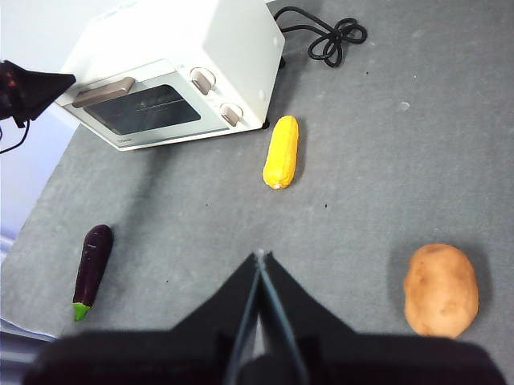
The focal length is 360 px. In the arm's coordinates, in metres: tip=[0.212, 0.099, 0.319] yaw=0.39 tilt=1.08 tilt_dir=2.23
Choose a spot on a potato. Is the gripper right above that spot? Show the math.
Potato: pixel (441, 291)
Where the gripper would land: below the picture
Error right in the picture ≈ 0.059 m
Error up in the picture ≈ 0.064 m
Picture right, in the arm's axes = (cos(yaw), sin(yaw)) = (cos(0.39), sin(0.39)) = (0.925, 0.380)
Picture up, in the arm's axes = (-sin(yaw), cos(yaw)) = (-0.380, 0.925)
Move = error right * picture right + error up * picture up = 0.059 * (0.925, 0.380) + 0.064 * (-0.380, 0.925) = (0.030, 0.082) m
New position = tip + move = (0.212, 0.099) + (0.030, 0.082) = (0.242, 0.181) m
Length of the move = sqrt(0.030^2 + 0.082^2) = 0.087 m
Lined up (within 0.02 m)? 0.087 >= 0.02, so no
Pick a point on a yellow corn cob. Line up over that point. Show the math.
Yellow corn cob: pixel (281, 151)
Where the gripper would land: below the picture
Error right in the picture ≈ -0.095 m
Error up in the picture ≈ 0.306 m
Picture right, in the arm's axes = (cos(yaw), sin(yaw)) = (cos(0.39), sin(0.39)) = (0.925, 0.380)
Picture up, in the arm's axes = (-sin(yaw), cos(yaw)) = (-0.380, 0.925)
Move = error right * picture right + error up * picture up = -0.095 * (0.925, 0.380) + 0.306 * (-0.380, 0.925) = (-0.204, 0.247) m
New position = tip + move = (0.212, 0.099) + (-0.204, 0.247) = (0.008, 0.346) m
Length of the move = sqrt((-0.204)^2 + 0.247^2) = 0.320 m
Lined up before the move (within 0.02 m)? 0.320 >= 0.02, so no
